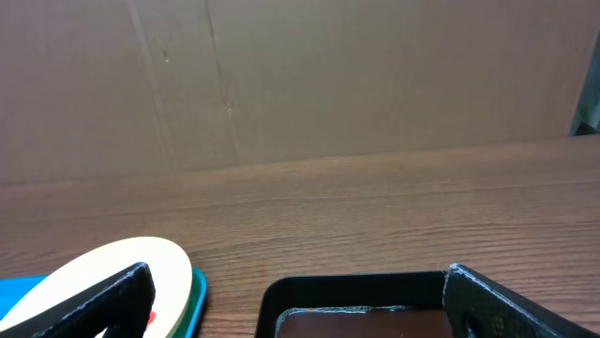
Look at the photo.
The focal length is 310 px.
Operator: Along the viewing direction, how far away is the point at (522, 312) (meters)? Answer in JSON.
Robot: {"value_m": 0.06}
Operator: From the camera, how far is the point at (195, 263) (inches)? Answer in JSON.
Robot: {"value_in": 15}
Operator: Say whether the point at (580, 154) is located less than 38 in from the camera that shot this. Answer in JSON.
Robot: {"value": true}
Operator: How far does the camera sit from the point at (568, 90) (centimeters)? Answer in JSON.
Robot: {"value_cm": 56}
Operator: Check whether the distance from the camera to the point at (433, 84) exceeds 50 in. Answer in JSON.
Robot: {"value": false}
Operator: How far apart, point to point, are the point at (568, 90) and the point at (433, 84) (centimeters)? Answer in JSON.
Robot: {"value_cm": 25}
